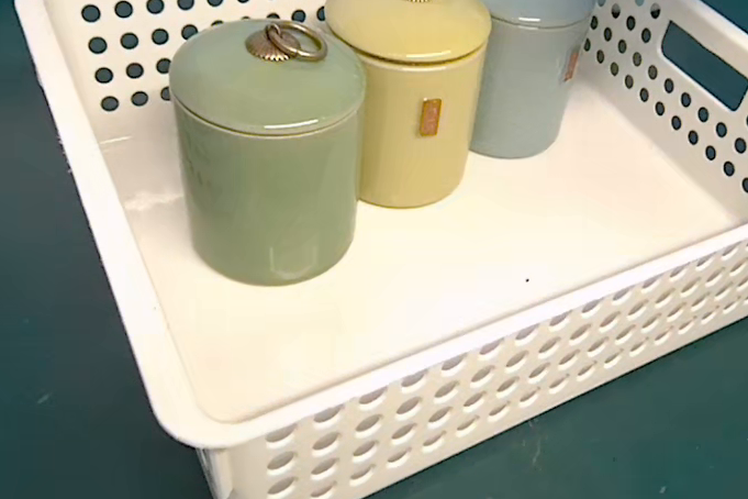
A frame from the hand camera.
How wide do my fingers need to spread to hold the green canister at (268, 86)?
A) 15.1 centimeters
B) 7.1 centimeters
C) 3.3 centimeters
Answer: B
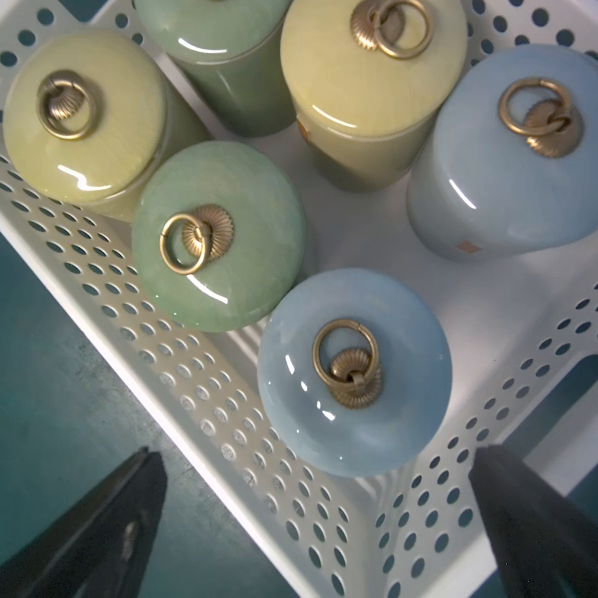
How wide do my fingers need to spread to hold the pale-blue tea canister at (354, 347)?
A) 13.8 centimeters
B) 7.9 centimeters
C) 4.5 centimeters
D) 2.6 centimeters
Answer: B
